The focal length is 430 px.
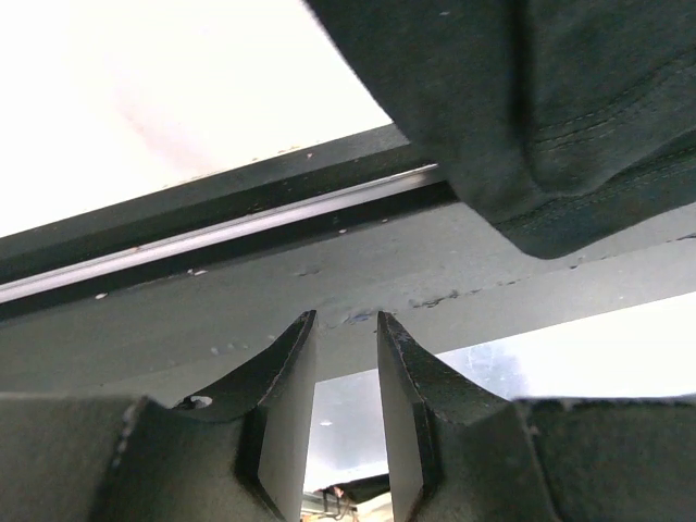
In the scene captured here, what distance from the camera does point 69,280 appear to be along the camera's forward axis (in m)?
0.16

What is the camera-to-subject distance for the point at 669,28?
8.8cm

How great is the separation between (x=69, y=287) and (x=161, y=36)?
0.11 meters

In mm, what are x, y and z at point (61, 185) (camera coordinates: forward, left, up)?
(114, 78, 22)

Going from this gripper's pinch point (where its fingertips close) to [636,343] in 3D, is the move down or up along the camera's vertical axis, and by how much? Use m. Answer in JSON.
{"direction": "down", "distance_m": 0.036}

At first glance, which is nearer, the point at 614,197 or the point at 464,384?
the point at 464,384

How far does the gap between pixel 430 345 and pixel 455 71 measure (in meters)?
0.17

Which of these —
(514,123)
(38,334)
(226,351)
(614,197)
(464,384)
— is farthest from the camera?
(226,351)

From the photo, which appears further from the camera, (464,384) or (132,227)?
(132,227)

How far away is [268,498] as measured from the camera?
6.7 centimetres

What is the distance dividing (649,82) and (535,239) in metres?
0.06

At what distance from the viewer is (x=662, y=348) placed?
323 millimetres

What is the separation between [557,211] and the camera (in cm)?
14.0

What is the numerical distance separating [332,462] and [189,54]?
1.589 feet

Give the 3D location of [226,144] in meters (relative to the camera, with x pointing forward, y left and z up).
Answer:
(0.112, 0.033, 0.032)

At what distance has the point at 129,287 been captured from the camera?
0.16 meters

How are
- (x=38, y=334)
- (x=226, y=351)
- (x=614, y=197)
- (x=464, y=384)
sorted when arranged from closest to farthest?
(x=464, y=384)
(x=614, y=197)
(x=38, y=334)
(x=226, y=351)

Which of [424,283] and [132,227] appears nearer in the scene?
[132,227]

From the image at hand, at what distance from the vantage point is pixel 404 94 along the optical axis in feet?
0.32

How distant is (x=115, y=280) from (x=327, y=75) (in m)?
0.11

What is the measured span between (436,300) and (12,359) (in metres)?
0.19

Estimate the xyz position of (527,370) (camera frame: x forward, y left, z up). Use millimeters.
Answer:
(315, -131, -76)

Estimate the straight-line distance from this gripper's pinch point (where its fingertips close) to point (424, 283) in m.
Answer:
0.05

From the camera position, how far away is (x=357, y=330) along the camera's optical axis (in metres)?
0.21

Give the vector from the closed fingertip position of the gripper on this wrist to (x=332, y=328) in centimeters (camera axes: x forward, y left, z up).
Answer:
(5.6, 0.7, -1.2)

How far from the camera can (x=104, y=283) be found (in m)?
0.16

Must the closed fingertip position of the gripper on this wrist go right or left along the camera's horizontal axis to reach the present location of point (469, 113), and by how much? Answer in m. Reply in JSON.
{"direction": "right", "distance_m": 0.030}
